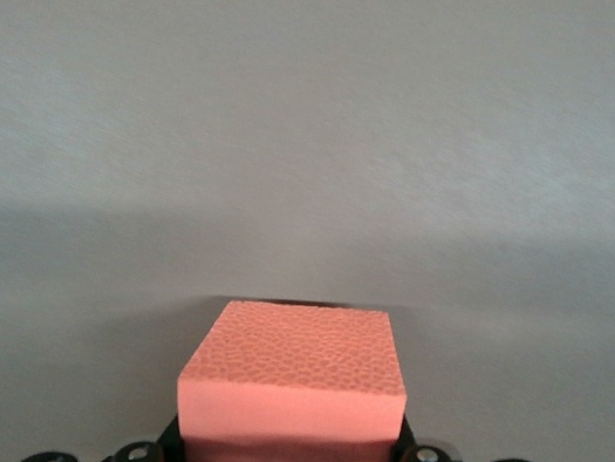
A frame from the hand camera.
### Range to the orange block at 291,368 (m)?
Around 0.125 m

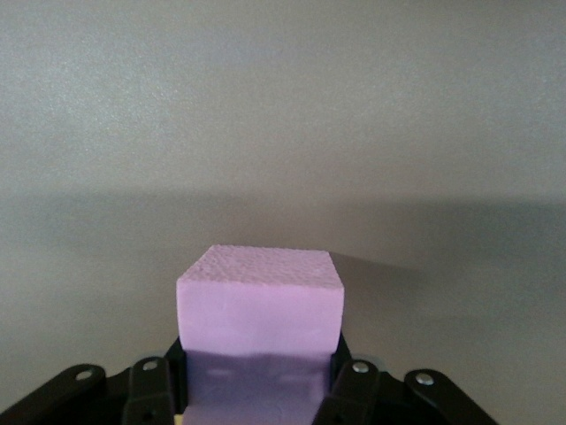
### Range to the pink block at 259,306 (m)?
Around 0.116 m

